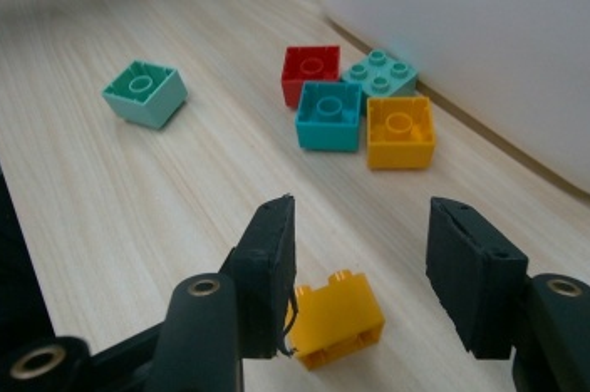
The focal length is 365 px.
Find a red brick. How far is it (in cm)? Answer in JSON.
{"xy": [310, 71], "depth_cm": 21.2}
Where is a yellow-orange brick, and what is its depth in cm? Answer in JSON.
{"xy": [401, 129], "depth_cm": 18.6}
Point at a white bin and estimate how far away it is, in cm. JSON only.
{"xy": [545, 76], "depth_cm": 14.5}
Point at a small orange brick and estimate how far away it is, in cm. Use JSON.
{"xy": [337, 322], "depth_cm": 12.3}
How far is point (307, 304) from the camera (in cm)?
12.7
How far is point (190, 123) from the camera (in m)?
0.22
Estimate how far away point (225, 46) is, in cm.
25.7
